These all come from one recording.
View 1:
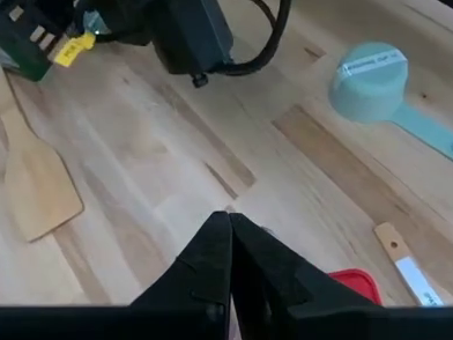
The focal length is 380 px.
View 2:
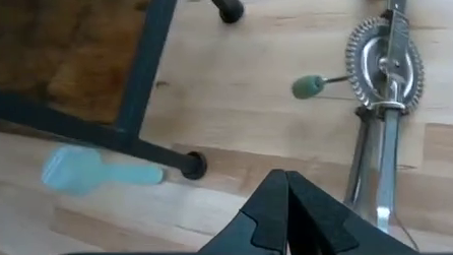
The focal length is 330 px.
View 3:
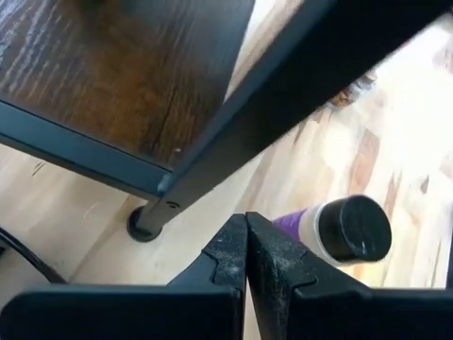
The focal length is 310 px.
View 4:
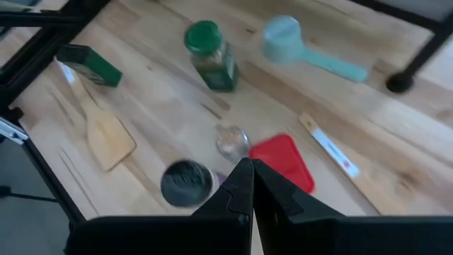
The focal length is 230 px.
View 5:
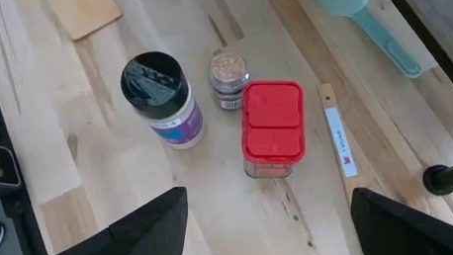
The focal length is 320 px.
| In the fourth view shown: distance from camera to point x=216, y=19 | 41.0cm |
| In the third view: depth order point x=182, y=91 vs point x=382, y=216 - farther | point x=382, y=216 |
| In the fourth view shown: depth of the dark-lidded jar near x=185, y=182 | 20.9cm |
